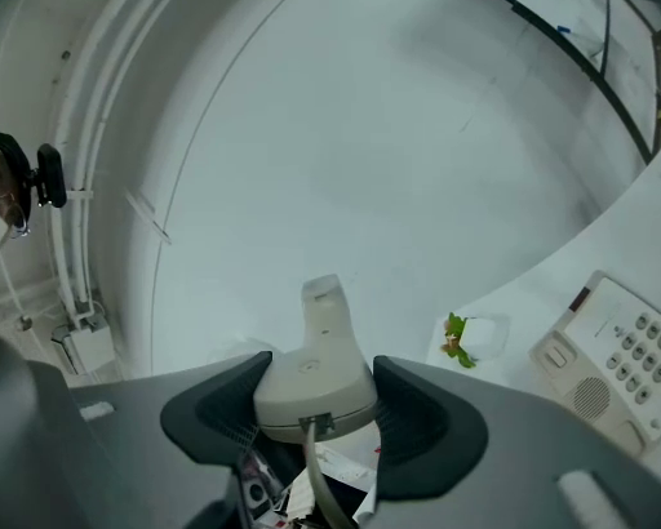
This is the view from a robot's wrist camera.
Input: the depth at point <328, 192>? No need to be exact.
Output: Around 69 centimetres.
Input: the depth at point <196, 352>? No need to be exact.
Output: Around 121 centimetres.
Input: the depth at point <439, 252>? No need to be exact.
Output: Around 63 centimetres.
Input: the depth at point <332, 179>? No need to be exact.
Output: Around 68 centimetres.
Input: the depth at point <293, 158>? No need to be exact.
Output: Around 69 centimetres.
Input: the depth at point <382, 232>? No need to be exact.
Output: Around 67 centimetres.
